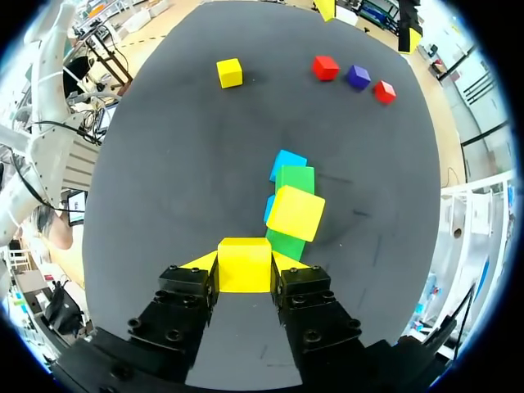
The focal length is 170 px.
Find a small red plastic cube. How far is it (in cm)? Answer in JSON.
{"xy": [326, 69], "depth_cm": 19.5}
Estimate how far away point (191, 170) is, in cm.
20.1
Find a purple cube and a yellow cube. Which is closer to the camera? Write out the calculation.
Purple cube: pixel (359, 79), depth ≈ 20.1 cm
Yellow cube: pixel (295, 214), depth ≈ 10.7 cm
Comparison: 10.7 < 20.1
Answer: yellow cube
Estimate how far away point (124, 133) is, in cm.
20.8
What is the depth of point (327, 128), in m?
0.21
